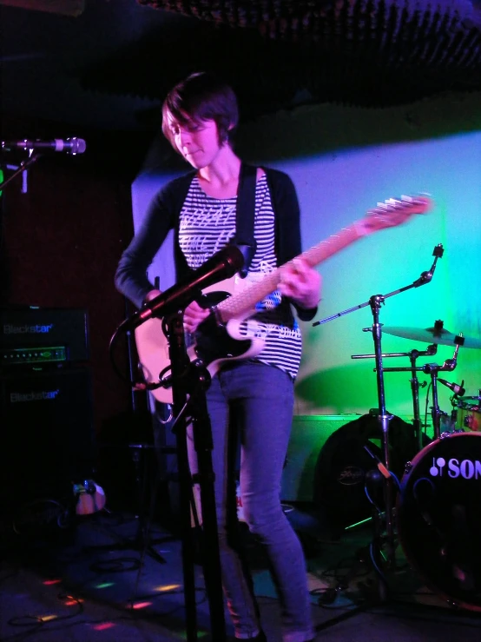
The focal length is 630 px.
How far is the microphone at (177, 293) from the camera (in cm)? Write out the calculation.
Edge pixels: (126, 328), (240, 247)
Real size parallel to the image plane: about 33.3 cm
Apparent size = sqrt((240 - 126)^2 + (328 - 247)^2) = 140 px
Distance = focal length * real size / apparent size = 630 * 33.3 / 140 = 149.8 cm
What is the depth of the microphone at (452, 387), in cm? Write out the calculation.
Edge pixels: (437, 380), (463, 383)
Real size parallel to the image plane: about 13.3 cm
Apparent size = sqrt((463 - 437)^2 + (383 - 380)^2) = 26 px
Distance = focal length * real size / apparent size = 630 * 13.3 / 26 = 322.3 cm
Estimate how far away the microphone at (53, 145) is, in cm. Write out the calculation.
Edge pixels: (1, 145), (86, 145)
Real size parallel to the image plane: about 33.5 cm
Apparent size = 86 - 1 = 85 px
Distance = focal length * real size / apparent size = 630 * 33.5 / 85 = 248.3 cm
